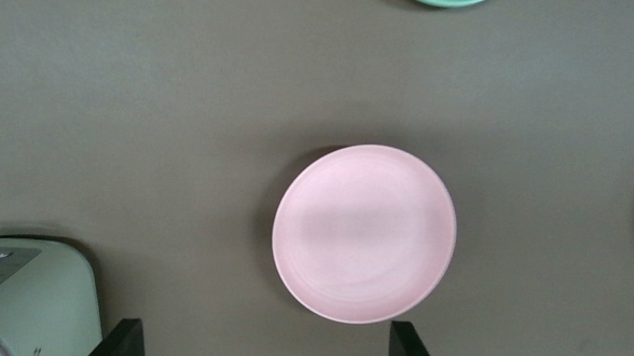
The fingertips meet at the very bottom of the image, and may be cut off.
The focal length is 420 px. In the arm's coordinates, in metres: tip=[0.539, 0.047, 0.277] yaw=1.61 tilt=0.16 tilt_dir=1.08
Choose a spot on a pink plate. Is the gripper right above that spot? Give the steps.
Pink plate: pixel (364, 232)
Spot straight below the gripper: (245, 203)
Offset right in the picture: about 0.130 m
Offset up in the picture: about -0.038 m
Picture right, in the arm's axes = (cos(yaw), sin(yaw)) = (cos(1.61), sin(1.61)) = (-0.039, 0.999)
Picture up, in the arm's axes = (-sin(yaw), cos(yaw)) = (-0.999, -0.039)
Move = offset right * picture right + offset up * picture up = 0.130 * (-0.039, 0.999) + (-0.038) * (-0.999, -0.039) = (0.033, 0.131) m
Goal = tip + move = (0.539, 0.047) + (0.033, 0.131) = (0.572, 0.178) m
Distance to move = sqrt(0.033^2 + 0.131^2) = 0.135 m
Lined up (within 0.02 m)? 0.135 >= 0.02, so no
